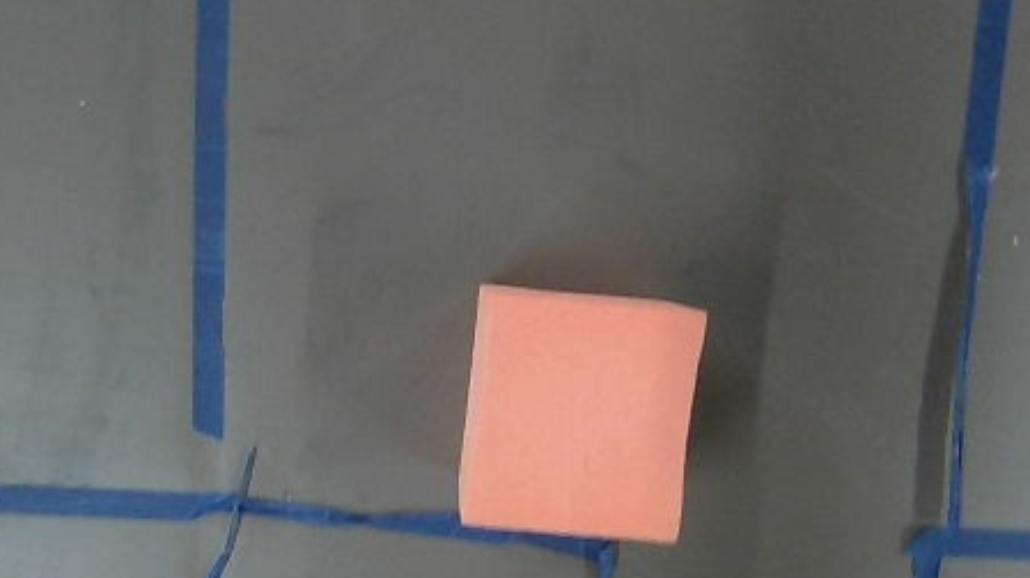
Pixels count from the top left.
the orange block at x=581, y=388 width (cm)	5.8
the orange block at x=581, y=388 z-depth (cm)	28.2
